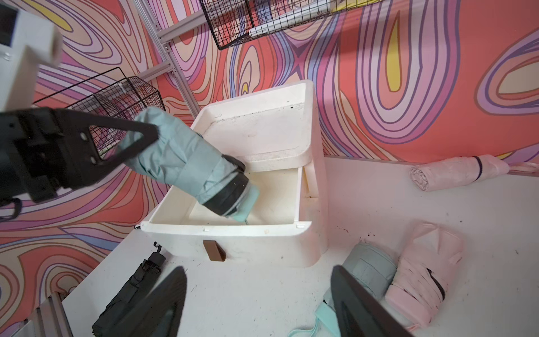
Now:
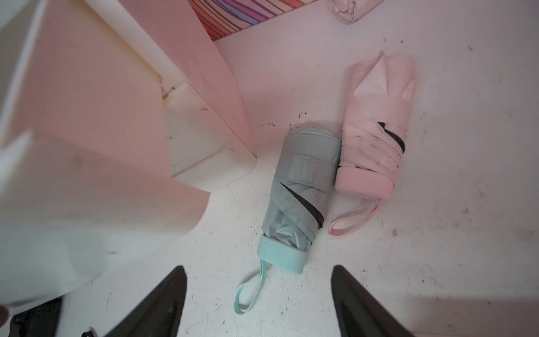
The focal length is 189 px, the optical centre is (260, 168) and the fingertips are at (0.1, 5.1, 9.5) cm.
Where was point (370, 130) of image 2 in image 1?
[420, 270]
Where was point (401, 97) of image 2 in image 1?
[448, 260]
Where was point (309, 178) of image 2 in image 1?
[367, 280]
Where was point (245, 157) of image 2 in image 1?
[324, 243]
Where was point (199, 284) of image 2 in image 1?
[262, 314]
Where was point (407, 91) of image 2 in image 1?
[453, 258]
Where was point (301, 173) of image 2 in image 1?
[362, 274]
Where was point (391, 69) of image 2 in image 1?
[443, 239]
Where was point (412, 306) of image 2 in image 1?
out of view
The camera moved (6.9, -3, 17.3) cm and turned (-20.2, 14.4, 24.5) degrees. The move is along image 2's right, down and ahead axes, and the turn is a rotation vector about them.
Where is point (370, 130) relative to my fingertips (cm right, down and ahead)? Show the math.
In image 1: (420, 270)
Lens distortion: small, but non-square pixels can throw off triangulation
Depth ≈ 20.2 cm
Right of the camera ≈ 11.9 cm
Down from the camera ≈ -3.8 cm
Offset = (right, down, depth) - fingertips = (11.9, -3.8, 20.2) - (0.1, 5.1, 9.5) = (11.8, -8.9, 10.7) cm
Between the fingers? no
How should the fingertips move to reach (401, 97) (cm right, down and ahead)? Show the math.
In image 1: (448, 260)
Lens distortion: small
Corrected for the turn = (448, 260) rotated by (20.2, -14.4, -24.5) degrees = (371, 122)
Parallax in x = 371 - 401 = -30 px
Pixels from centre = 371 - 260 = 111 px
Depth = (focal length * move right - pixels from centre * move ahead) / parallax = (189 * 6.9 - 111 * 17.3) / (-30) = (1304.1 - 1920.3) / (-30) = -616.2 / (-30) = 20.5 cm
Right of the camera ≈ 15.4 cm
Down from the camera ≈ -7.2 cm
Offset = (right, down, depth) - fingertips = (15.4, -7.2, 20.5) - (0.1, 5.1, 9.5) = (15.3, -12.3, 11.0) cm
Between the fingers? no
